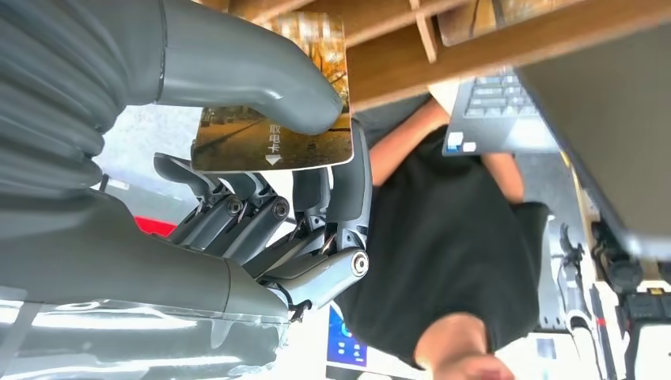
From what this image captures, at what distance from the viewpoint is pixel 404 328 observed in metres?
0.614

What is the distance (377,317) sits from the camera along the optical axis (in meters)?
0.639

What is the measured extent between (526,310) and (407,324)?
0.225 meters

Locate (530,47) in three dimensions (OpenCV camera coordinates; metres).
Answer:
(0.086, -0.064, 0.148)

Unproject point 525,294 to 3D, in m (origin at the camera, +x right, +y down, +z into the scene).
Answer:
(0.355, 0.187, 0.630)

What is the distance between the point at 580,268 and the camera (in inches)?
66.89

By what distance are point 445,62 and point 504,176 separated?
0.626 m

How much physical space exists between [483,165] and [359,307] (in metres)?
0.382

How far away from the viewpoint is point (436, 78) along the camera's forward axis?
0.537ft

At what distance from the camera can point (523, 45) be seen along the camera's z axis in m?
0.150

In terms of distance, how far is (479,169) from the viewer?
68.6cm

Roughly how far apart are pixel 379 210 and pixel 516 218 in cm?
27.6

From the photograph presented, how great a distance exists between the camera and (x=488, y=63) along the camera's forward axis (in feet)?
0.507

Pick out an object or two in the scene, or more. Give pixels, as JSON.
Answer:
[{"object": "card", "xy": [249, 145]}]

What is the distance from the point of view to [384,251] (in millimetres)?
667
